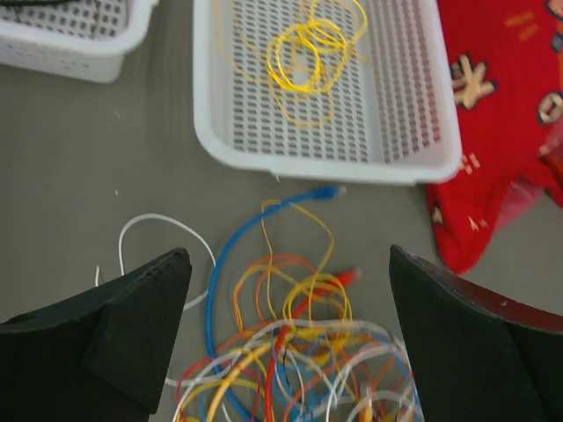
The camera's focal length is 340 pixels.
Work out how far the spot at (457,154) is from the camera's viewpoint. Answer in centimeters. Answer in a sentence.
The camera is 35 cm from the spot at (457,154).
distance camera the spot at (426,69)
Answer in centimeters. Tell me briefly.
38 cm or so.
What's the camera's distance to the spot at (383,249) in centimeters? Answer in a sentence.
I'd estimate 41 cm.
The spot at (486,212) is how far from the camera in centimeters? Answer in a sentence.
It's roughly 45 cm from the lens.
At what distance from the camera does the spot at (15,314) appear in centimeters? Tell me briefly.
29 cm from the camera.
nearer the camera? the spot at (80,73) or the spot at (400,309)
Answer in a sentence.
The closer one is the spot at (400,309).
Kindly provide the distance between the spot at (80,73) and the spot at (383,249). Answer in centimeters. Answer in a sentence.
I get 37 cm.
